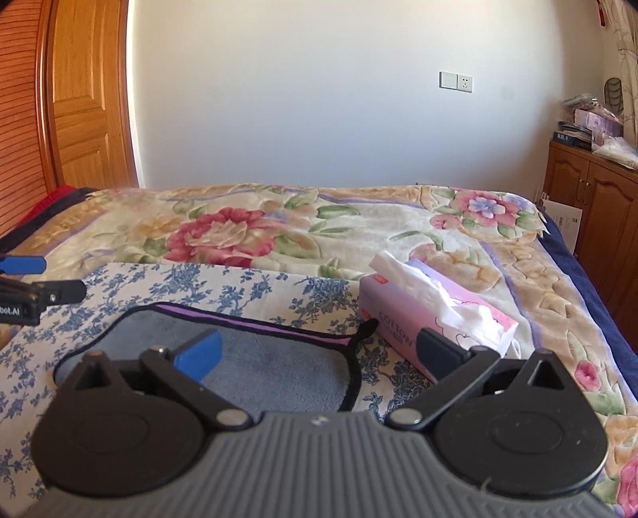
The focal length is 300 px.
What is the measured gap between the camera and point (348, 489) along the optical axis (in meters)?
0.037

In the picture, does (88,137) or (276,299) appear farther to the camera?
(88,137)

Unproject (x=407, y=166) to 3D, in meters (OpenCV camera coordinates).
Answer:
(0.445, -0.491, 1.421)

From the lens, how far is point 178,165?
1.644 metres

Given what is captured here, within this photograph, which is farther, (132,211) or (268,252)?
(132,211)

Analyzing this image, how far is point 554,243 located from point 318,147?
1219 mm

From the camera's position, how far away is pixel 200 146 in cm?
156.3

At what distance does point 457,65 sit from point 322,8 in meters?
0.730

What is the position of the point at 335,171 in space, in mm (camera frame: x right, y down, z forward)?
(78, -479, 1509)

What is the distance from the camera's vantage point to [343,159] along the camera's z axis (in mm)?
1473

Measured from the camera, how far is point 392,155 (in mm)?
1411

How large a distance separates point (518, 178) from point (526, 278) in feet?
4.008

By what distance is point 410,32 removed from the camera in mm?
1071

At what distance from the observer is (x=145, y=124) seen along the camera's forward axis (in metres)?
1.527

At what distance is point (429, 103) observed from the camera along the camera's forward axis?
1240 millimetres

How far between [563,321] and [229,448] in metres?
0.478

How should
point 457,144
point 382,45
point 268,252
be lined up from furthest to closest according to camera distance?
point 457,144
point 382,45
point 268,252

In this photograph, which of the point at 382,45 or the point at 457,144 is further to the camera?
the point at 457,144

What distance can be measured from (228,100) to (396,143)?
0.940 metres

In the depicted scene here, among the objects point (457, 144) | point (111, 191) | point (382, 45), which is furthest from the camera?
point (457, 144)

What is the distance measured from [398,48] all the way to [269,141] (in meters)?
0.846

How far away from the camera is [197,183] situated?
168.4 cm

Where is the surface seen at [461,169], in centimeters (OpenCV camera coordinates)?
(73.4, -48.1, 136.4)
